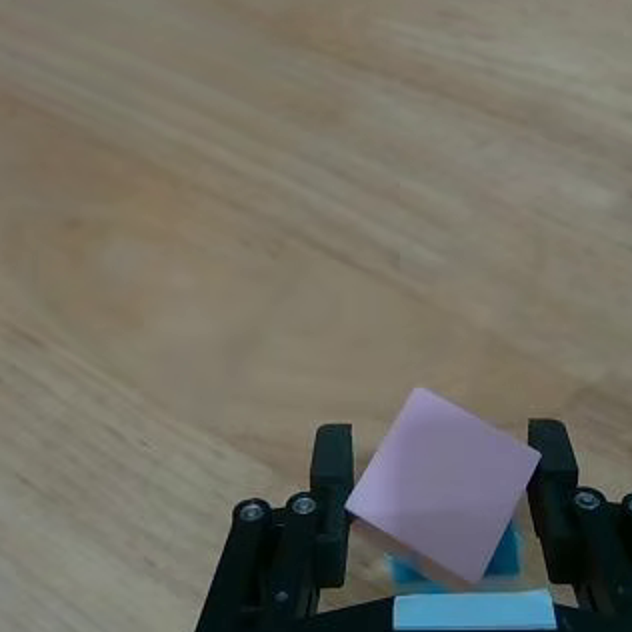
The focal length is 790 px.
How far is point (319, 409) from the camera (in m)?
0.263
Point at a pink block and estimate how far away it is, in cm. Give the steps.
Location: (443, 487)
Edges: (379, 448), (508, 521)
Size in pixels = √((508 − 379)² + (521 − 448)²) = 148 px
Real size ≈ 2.9 cm
Depth = focal length × real size ÷ size in pixels = 790 × 2.9 ÷ 148 = 15.5 cm
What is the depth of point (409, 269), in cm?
28.7
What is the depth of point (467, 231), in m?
0.294
